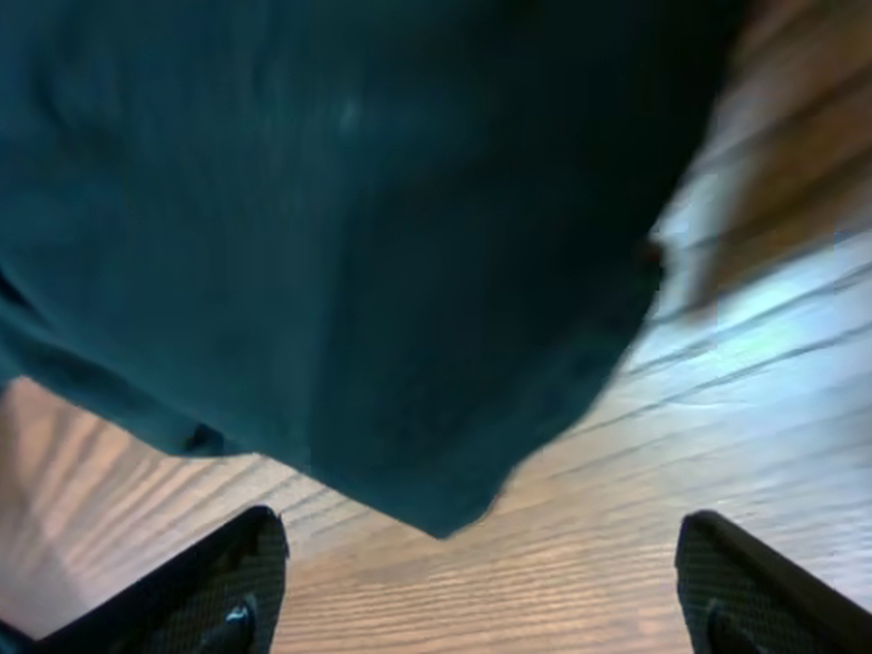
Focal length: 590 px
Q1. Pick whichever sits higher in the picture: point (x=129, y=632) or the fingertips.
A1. the fingertips

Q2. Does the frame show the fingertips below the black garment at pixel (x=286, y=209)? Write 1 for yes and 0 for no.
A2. 1

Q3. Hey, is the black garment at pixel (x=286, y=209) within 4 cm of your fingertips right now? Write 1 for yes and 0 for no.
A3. 0

